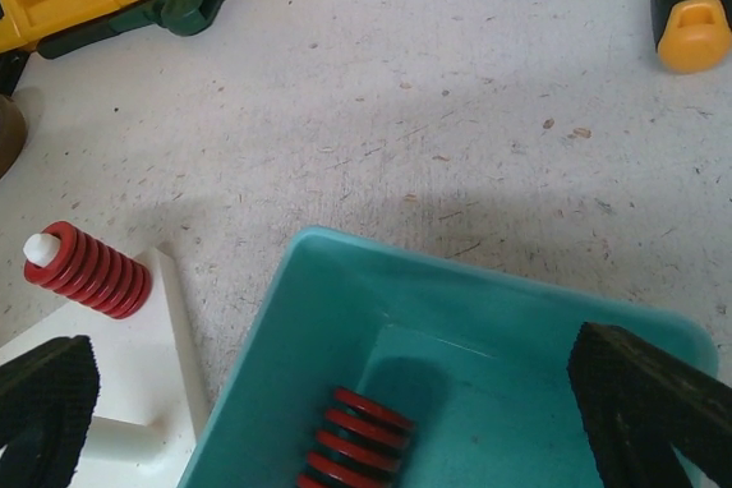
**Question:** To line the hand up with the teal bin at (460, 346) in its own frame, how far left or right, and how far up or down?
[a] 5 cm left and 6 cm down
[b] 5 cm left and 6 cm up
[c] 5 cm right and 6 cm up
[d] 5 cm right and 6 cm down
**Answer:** [d]

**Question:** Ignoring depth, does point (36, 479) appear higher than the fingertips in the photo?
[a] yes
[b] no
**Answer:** [b]

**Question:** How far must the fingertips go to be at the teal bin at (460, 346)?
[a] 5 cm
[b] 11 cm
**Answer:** [b]

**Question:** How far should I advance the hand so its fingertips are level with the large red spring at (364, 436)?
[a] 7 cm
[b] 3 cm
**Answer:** [b]

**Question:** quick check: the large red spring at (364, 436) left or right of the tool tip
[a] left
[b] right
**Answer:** [b]

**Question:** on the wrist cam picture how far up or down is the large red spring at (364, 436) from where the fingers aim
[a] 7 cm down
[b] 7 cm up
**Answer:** [a]

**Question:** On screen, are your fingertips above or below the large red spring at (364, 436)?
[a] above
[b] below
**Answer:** [a]

